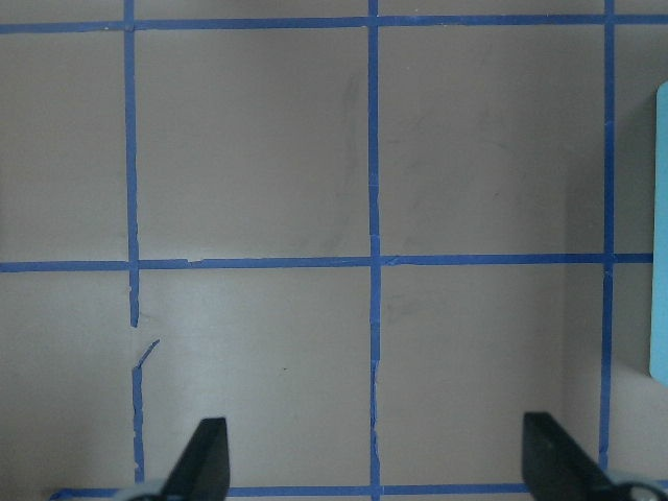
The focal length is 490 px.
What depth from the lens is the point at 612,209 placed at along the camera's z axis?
49.2cm

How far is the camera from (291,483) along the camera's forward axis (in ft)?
1.67

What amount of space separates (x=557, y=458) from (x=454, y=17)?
46.3 cm

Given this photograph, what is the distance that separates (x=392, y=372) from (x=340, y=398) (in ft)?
0.20

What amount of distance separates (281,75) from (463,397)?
37.7cm

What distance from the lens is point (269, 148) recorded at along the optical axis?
489mm

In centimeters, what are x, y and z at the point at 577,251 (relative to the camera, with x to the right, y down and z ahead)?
(24.6, 0.0, 49.4)

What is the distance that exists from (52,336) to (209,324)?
163mm

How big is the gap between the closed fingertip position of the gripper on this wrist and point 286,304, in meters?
0.34

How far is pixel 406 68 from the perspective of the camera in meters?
0.48

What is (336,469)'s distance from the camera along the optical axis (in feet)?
1.66

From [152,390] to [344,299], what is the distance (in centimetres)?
22.1

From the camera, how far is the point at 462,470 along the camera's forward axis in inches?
19.95

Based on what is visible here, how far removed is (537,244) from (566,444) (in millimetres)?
403

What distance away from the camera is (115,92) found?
0.49 m

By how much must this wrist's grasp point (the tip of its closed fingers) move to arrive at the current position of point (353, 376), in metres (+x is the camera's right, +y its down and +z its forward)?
(0.006, 0.072, 0.341)

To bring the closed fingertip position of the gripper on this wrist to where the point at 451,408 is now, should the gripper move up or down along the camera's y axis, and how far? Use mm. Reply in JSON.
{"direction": "down", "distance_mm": 106}

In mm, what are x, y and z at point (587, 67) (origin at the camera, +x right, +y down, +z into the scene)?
(251, -184, 484)

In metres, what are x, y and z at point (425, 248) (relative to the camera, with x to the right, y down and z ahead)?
(0.091, -0.002, 0.494)

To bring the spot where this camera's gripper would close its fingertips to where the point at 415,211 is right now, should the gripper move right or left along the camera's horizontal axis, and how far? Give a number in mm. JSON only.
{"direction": "right", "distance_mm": 69}

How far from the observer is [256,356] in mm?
501

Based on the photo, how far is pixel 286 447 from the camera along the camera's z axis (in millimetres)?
506
